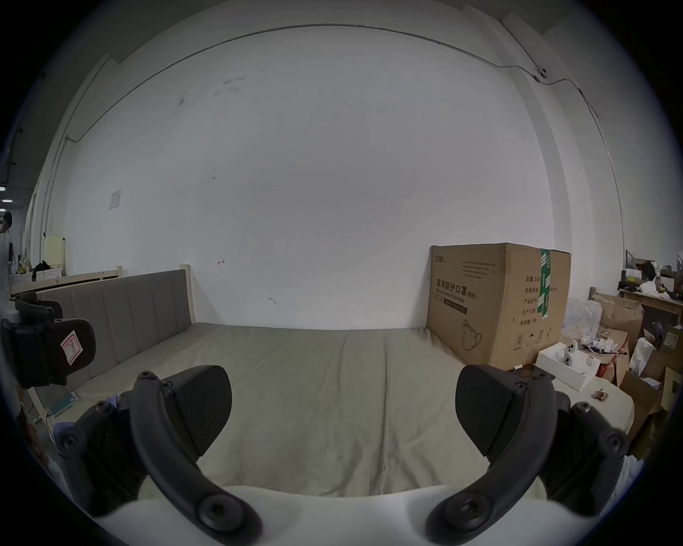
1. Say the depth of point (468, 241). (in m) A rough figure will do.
1.11m
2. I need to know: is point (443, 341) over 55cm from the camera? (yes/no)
yes
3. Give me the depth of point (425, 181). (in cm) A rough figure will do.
107cm
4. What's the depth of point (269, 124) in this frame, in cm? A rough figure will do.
100cm
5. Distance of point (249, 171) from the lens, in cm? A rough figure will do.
103cm
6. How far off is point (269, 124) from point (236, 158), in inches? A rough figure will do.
12in
